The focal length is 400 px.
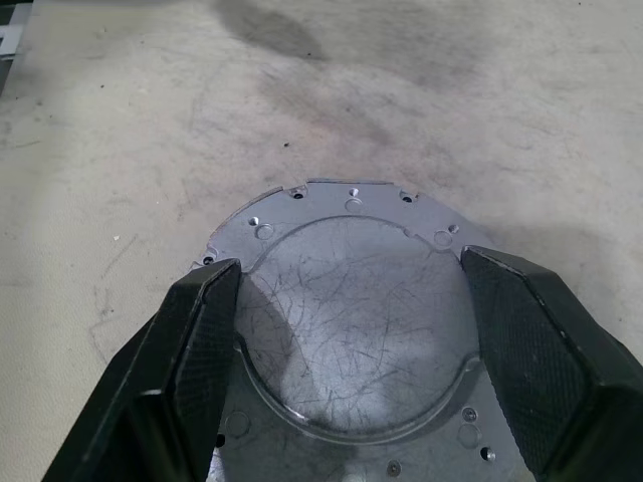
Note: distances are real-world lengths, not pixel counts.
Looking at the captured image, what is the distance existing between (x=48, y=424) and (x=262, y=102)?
0.150m

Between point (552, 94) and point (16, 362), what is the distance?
0.247 metres

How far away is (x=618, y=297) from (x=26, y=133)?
0.826 ft

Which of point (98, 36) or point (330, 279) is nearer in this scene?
point (330, 279)

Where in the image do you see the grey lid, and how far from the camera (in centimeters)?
[353, 332], 9.5 centimeters

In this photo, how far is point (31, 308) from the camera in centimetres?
14.0

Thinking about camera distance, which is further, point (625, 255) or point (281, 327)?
point (625, 255)

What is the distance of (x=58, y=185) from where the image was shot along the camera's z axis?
165mm

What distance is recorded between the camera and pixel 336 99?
0.610ft

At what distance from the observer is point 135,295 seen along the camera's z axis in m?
0.141

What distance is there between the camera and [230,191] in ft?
0.535

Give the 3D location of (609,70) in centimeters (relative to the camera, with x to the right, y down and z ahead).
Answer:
(14.6, -8.5, 19.7)

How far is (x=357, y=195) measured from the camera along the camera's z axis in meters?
0.117

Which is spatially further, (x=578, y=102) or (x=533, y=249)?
(x=578, y=102)

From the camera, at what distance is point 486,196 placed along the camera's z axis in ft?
0.511

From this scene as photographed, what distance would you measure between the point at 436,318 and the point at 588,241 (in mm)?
92

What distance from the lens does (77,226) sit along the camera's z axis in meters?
0.156

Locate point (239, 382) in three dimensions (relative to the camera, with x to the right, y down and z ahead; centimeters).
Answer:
(-1.8, 3.3, 9.0)
